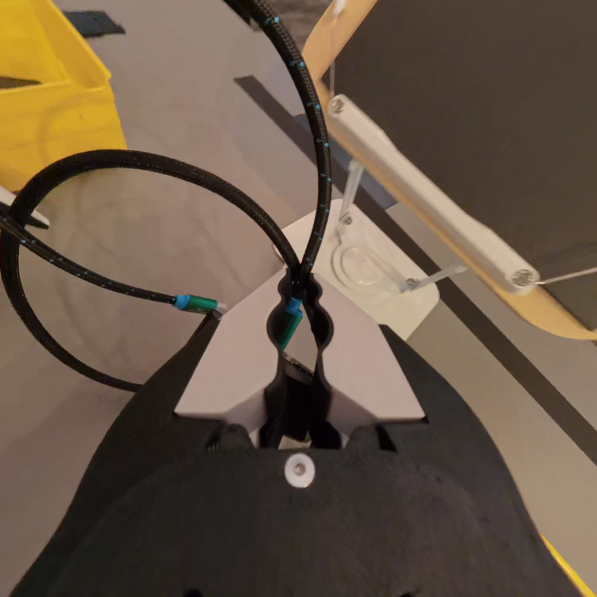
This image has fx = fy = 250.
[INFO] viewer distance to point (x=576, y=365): 390 millimeters
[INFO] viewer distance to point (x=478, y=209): 186 millimeters
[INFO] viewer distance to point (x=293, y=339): 301 millimeters
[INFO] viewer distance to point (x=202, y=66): 474 millimeters
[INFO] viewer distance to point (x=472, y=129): 182 millimeters
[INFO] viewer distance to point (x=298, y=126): 470 millimeters
